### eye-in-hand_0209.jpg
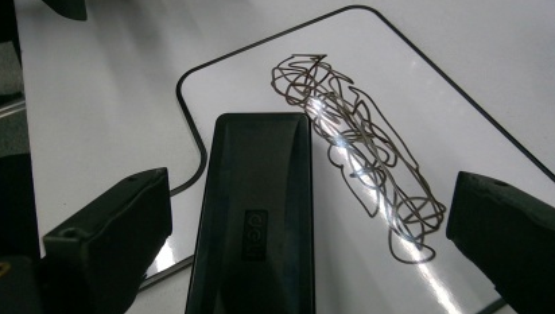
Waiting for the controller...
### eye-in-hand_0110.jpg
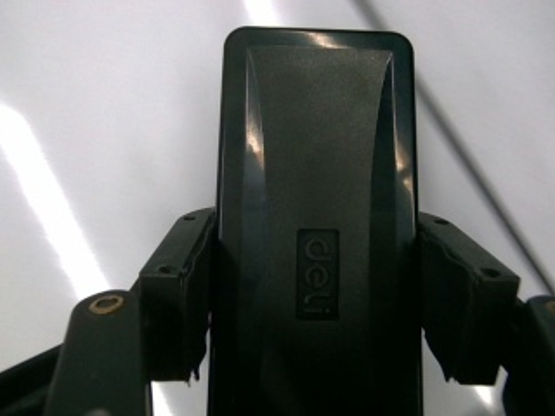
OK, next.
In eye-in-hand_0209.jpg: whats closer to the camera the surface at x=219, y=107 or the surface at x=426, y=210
The surface at x=426, y=210
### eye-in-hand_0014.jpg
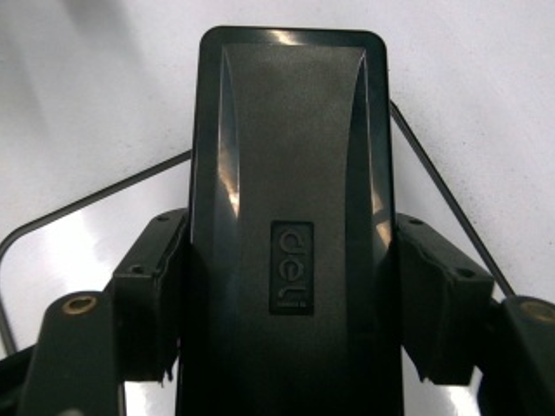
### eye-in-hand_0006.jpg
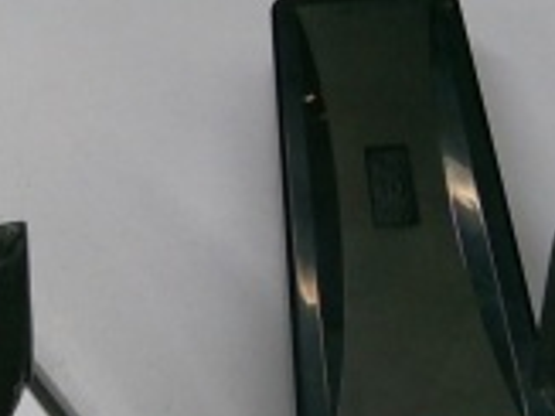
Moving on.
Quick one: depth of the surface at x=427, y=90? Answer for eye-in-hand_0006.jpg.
~179mm
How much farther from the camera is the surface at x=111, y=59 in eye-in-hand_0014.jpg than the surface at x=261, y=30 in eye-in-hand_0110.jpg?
62mm
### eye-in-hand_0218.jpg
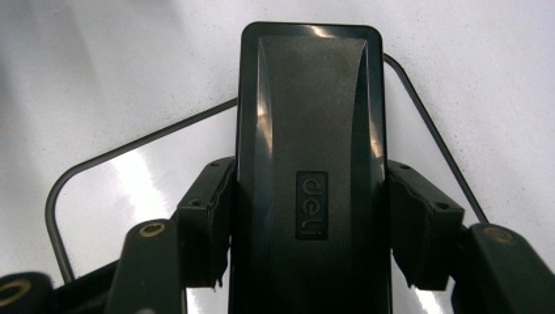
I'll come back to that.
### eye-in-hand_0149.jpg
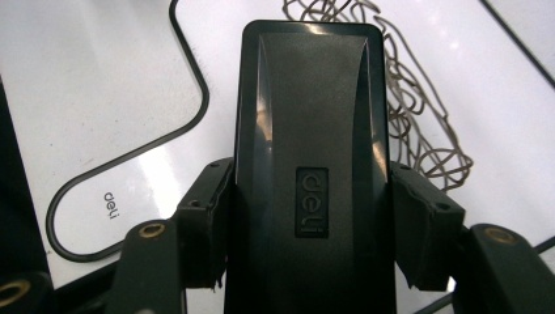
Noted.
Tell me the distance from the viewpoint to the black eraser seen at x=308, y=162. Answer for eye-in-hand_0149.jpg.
~78mm
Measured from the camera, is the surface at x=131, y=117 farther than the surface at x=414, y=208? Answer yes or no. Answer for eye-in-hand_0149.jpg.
Yes
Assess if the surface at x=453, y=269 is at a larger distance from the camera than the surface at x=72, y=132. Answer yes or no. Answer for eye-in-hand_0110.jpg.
No
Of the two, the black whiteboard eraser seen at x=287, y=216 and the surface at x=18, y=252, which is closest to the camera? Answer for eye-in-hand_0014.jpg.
The black whiteboard eraser seen at x=287, y=216
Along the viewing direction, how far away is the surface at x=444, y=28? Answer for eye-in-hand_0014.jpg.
~166mm
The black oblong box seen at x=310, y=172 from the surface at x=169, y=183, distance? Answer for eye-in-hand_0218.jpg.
~66mm
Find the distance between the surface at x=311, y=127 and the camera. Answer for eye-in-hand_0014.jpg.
~82mm
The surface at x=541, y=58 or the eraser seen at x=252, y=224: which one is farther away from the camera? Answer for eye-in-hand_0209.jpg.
The surface at x=541, y=58
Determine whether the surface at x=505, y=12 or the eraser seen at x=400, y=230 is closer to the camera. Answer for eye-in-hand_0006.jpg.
The eraser seen at x=400, y=230
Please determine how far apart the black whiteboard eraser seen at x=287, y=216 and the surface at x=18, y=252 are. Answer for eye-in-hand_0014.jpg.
~108mm
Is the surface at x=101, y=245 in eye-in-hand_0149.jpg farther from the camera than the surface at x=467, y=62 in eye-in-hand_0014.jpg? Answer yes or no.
No
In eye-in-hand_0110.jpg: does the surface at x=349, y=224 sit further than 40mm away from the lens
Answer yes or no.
Yes
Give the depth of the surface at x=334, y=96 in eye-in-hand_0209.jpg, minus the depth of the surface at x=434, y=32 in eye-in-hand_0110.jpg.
51mm
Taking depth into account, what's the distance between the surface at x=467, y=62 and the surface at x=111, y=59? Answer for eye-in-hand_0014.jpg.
~147mm
